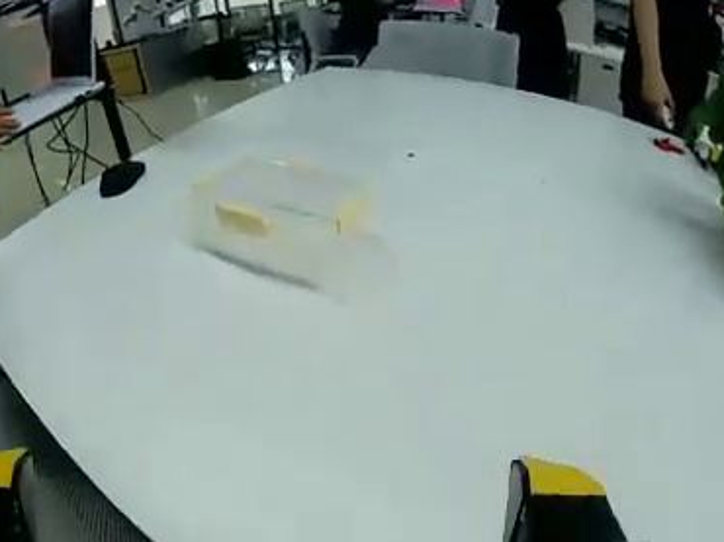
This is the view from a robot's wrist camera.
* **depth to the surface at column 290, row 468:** 10.0in
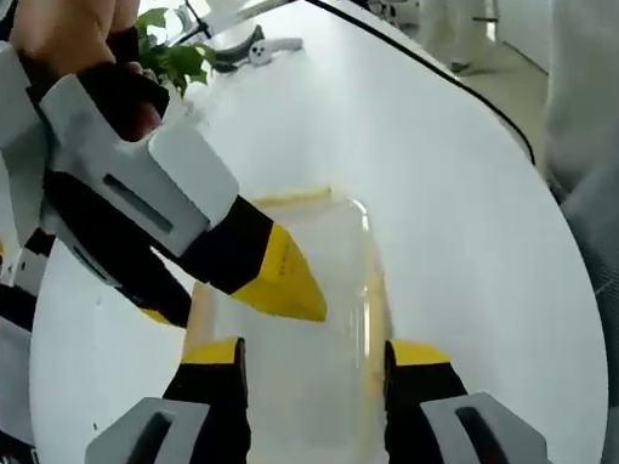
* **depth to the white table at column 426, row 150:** 9.4in
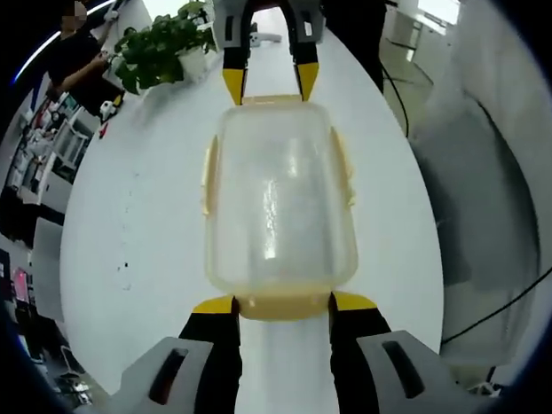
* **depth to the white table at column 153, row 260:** 11.1in
